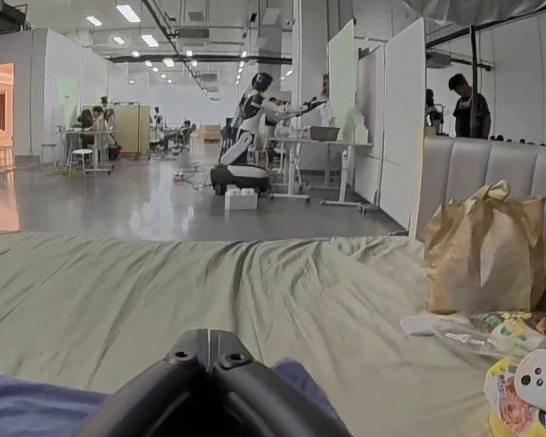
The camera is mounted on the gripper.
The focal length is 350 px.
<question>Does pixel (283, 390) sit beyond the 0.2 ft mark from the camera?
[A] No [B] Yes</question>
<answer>[B]</answer>
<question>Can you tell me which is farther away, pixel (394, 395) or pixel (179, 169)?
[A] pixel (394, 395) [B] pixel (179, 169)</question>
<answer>[B]</answer>
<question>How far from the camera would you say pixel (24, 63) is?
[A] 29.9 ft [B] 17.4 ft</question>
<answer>[B]</answer>
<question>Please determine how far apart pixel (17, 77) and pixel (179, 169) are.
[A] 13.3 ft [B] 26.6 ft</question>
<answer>[A]</answer>
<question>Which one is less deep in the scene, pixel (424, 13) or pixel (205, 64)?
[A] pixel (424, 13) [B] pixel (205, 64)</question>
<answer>[A]</answer>
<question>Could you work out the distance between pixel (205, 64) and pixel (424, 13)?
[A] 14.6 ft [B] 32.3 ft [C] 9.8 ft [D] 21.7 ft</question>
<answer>[D]</answer>
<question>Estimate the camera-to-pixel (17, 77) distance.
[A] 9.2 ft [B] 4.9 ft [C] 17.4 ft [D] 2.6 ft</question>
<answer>[C]</answer>
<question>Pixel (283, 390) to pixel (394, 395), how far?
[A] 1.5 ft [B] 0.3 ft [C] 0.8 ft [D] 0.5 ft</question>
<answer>[A]</answer>
